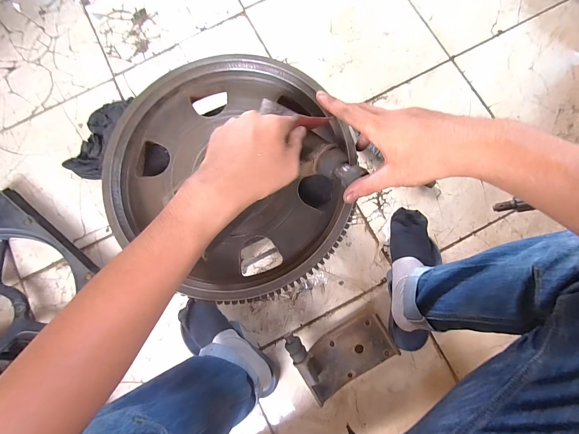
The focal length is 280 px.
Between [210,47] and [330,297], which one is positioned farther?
[210,47]

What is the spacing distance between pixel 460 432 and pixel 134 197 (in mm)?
475

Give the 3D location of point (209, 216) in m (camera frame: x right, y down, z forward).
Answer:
(-0.059, 0.000, 0.209)

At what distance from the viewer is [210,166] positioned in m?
0.237

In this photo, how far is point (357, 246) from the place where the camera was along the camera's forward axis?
26.29 inches

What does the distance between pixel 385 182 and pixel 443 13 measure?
743mm

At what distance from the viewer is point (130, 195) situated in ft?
1.196

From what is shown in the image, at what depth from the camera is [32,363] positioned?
16.7 cm

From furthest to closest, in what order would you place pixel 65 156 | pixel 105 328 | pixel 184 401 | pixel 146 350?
pixel 65 156, pixel 146 350, pixel 184 401, pixel 105 328

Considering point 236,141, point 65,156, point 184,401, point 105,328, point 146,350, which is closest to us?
point 105,328

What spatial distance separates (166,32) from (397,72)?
0.634 m

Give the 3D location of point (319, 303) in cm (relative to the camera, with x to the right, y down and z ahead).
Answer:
(6.8, 19.7, 64.6)

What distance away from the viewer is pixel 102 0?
798mm

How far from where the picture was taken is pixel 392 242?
2.052ft

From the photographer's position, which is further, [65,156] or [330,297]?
[65,156]

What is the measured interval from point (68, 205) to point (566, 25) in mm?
1333

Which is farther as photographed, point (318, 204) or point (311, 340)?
point (311, 340)

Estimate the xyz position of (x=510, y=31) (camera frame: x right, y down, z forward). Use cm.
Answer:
(56.6, -47.5, 72.4)

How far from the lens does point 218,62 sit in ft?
1.217

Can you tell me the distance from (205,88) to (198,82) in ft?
0.040

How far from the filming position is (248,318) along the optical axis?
643mm

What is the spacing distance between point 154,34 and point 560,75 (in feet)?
3.479

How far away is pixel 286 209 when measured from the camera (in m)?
0.363
